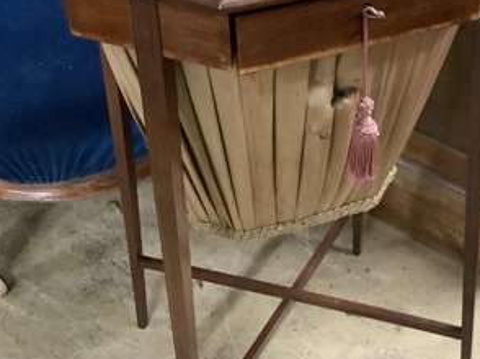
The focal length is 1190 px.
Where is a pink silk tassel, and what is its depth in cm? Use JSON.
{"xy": [364, 116], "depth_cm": 122.0}
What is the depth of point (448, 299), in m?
1.854
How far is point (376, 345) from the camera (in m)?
1.774
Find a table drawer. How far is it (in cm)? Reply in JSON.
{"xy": [346, 17], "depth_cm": 115.7}
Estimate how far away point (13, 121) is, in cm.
170.2
